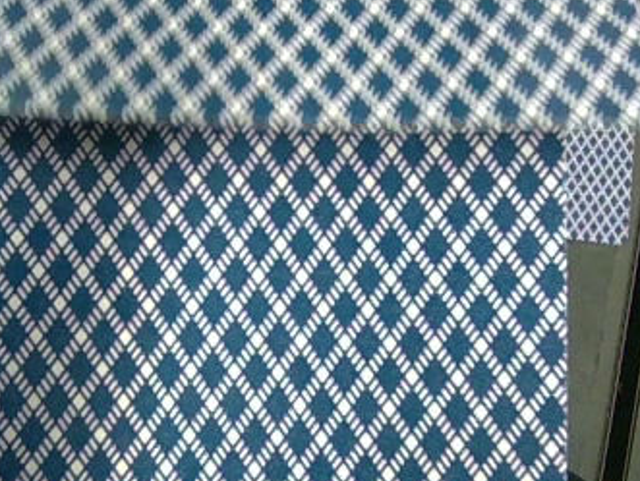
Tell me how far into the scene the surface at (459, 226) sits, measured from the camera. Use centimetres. 7.3 cm from the camera.
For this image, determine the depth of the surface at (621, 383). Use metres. Roughly 0.275 m.
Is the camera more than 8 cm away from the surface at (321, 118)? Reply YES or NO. NO
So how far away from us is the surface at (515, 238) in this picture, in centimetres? Approximately 7.4 cm.
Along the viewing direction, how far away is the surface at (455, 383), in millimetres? Somewhere near 72 mm.
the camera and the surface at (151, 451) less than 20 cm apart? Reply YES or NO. YES
